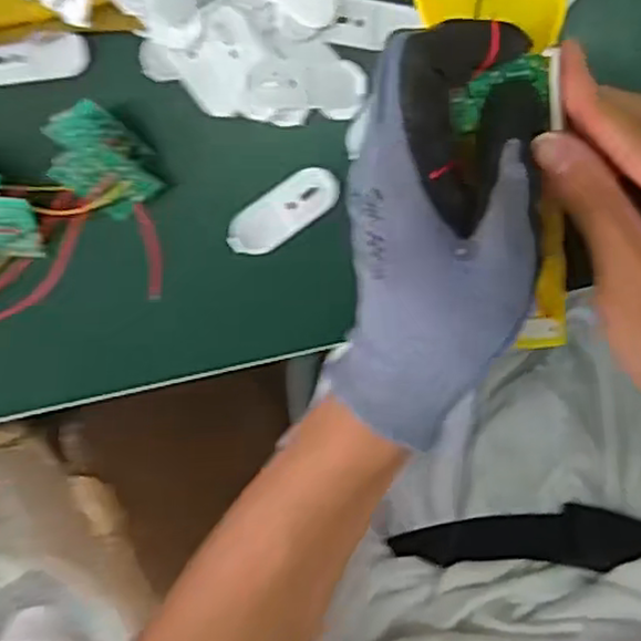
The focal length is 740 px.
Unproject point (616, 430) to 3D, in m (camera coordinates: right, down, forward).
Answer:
(0.159, 0.059, 0.394)

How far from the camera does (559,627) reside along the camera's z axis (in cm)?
36.0

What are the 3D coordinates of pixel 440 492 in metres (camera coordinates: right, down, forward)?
(0.068, 0.094, 0.428)

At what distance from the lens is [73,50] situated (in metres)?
0.315

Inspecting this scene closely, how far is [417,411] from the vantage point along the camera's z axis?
27.5 cm

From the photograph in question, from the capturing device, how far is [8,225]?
1.077 ft

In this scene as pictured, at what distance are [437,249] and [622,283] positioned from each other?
0.069 meters

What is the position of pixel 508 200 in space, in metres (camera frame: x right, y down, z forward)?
(0.062, -0.039, 0.238)

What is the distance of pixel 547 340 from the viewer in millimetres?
311

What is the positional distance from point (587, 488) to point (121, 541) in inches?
15.12

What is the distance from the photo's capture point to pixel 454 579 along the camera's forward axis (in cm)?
39.7

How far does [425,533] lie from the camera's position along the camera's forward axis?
0.424 metres

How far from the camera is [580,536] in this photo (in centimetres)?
38.0

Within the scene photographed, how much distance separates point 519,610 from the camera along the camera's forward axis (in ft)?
1.231

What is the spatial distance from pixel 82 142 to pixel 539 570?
0.291 m

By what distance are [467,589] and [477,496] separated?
4.5 cm

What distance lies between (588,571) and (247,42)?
293 millimetres

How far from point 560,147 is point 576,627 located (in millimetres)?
234
